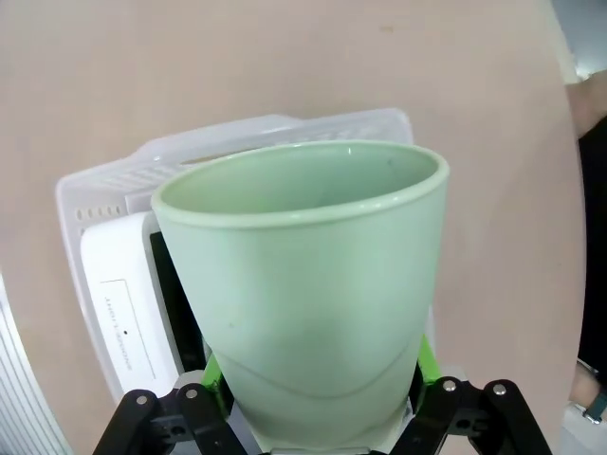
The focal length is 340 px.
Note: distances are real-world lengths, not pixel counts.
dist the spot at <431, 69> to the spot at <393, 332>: 25 cm.
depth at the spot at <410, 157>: 10 cm.
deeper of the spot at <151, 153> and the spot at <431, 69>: The spot at <431, 69>.
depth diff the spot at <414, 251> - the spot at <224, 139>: -11 cm.
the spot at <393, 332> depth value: 8 cm.
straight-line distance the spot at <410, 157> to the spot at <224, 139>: 11 cm.
